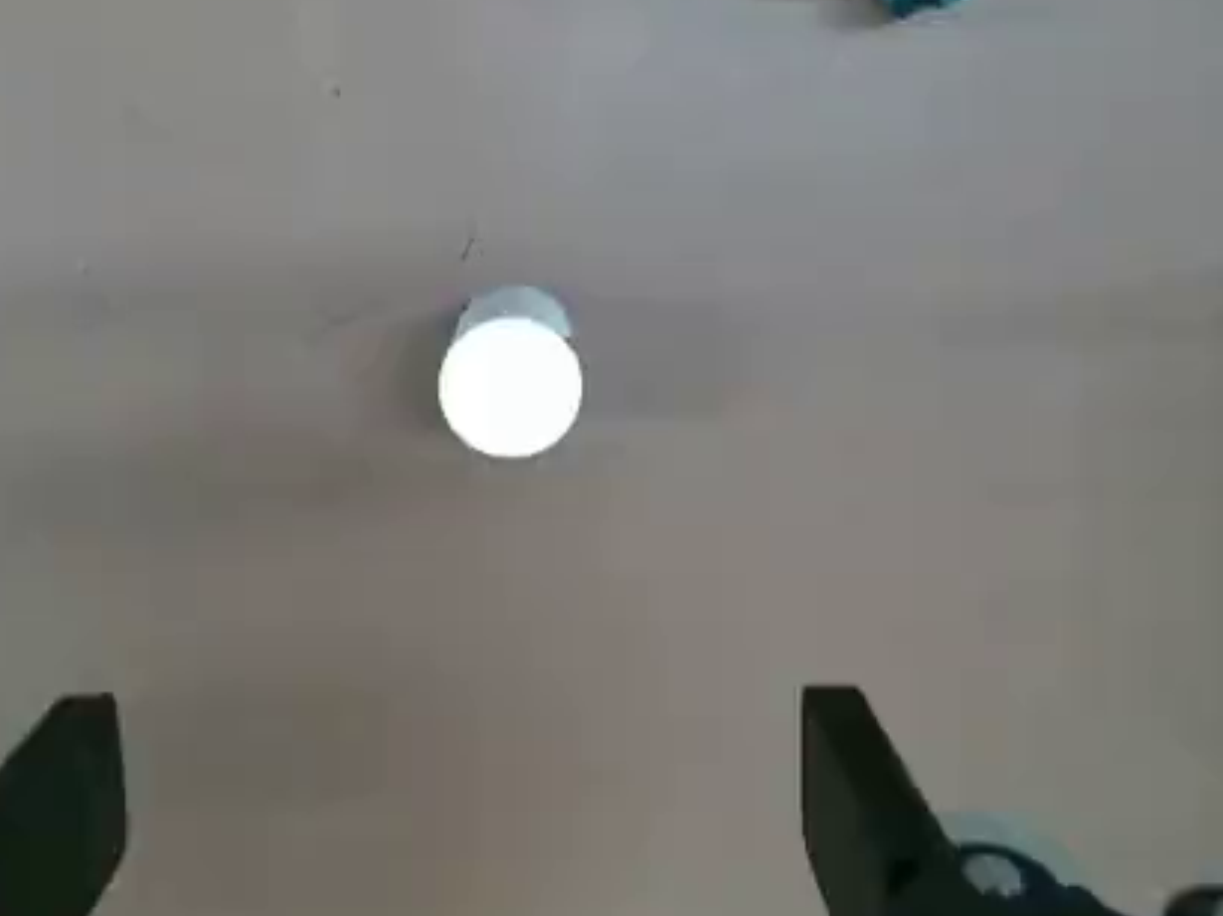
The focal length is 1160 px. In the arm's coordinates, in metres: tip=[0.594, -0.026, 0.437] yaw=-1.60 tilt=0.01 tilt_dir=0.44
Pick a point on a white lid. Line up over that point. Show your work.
White lid: at (514, 374)
Spot straight below the gripper: (520, 348)
Gap right in the picture ≈ -0.003 m
Gap up in the picture ≈ -0.010 m
Picture right, in the arm's axes = (cos(yaw), sin(yaw)) = (cos(-1.60), sin(-1.60)) = (-0.029, -1.000)
Picture up, in the arm's axes = (-sin(yaw), cos(yaw)) = (1.000, -0.029)
Move = gap right · picture right + gap up · picture up = -0.003 · (-0.029, -1.000) + (-0.010) · (1.000, -0.029) = (-0.010, 0.003) m
Goal = tip + move = (0.594, -0.026) + (-0.010, 0.003) = (0.584, -0.023) m
Distance to move = √((-0.010)² + 0.003²) = 0.010 m
Lined up before moving (within 0.02 m)? 0.010 < 0.02, so yes
